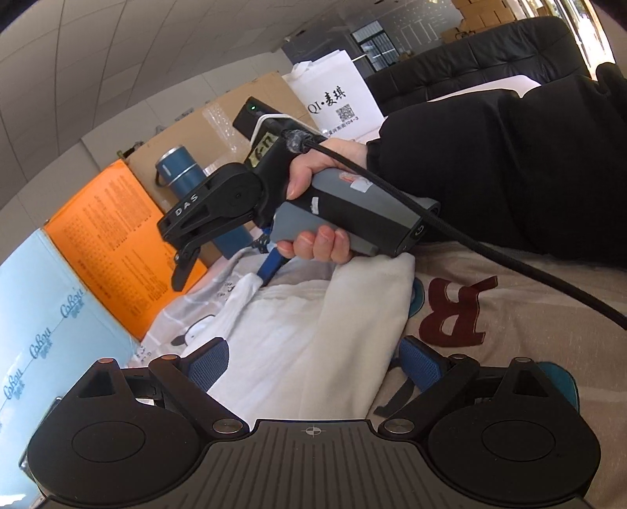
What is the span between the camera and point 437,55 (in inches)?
48.52

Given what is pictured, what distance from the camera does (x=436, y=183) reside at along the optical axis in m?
0.163

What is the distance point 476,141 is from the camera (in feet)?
0.444

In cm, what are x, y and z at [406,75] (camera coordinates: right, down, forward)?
(55.8, -117.7, 143.3)

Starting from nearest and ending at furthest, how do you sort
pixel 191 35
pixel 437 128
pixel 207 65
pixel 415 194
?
pixel 437 128, pixel 415 194, pixel 191 35, pixel 207 65

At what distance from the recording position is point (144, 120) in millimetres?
3409

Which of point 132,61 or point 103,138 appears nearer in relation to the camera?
point 132,61

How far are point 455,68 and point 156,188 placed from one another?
64.01 inches

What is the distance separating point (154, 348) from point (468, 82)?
1.789 metres

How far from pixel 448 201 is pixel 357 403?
128 mm

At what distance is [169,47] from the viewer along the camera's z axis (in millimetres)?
2467

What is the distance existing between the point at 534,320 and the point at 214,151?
23.22 inches

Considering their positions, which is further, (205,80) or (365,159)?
(205,80)

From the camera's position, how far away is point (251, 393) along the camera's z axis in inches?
7.32

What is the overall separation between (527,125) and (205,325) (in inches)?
13.46

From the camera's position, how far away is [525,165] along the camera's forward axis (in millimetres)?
117

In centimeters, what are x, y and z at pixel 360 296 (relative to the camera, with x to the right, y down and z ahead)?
(2.9, 1.8, 18.6)

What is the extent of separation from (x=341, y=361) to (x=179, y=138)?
21.27 inches

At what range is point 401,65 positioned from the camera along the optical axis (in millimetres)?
1414

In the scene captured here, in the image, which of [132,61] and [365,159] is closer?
[365,159]

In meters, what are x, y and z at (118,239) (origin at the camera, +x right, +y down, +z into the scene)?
(-0.354, -0.052, 0.439)

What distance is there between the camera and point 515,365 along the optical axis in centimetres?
7.9

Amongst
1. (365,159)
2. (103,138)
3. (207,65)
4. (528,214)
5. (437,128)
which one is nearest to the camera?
(528,214)
